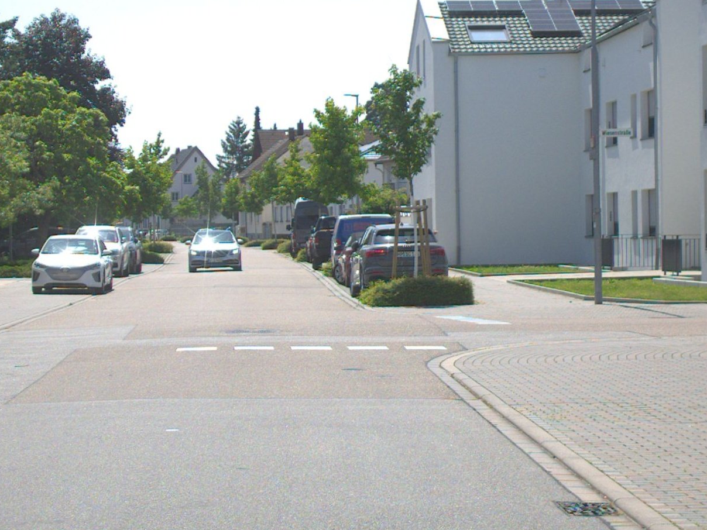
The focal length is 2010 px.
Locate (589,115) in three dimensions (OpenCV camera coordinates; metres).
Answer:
(8.08, -5.08, 68.79)

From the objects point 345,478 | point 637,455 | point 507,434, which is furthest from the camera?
point 507,434

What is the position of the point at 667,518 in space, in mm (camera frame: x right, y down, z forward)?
(1646, 1319, 10563)

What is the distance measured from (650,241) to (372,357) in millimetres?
39061

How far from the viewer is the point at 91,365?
2219cm

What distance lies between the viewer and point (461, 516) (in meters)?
10.7

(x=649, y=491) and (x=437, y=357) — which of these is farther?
(x=437, y=357)

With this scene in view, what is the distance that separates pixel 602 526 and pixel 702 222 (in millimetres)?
46682

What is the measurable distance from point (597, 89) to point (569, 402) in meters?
52.3

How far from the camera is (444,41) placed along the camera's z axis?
71.7 meters

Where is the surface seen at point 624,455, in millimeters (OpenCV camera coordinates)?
(1790, 1253, 13314)

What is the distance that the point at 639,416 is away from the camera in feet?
52.3

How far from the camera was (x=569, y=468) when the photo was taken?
12907mm

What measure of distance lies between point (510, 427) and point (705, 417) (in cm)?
153

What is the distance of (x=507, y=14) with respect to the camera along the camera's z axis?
71.6 metres

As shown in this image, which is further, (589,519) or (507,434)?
(507,434)

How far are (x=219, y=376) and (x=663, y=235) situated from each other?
3990 centimetres

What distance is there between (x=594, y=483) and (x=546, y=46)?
5726 centimetres

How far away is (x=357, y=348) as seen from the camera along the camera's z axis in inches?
948

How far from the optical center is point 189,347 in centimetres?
2444

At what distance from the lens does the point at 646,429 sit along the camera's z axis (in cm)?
1486

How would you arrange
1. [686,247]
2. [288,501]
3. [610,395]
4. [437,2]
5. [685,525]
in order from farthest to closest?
[437,2] → [686,247] → [610,395] → [288,501] → [685,525]

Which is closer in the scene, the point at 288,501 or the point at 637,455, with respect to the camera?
the point at 288,501
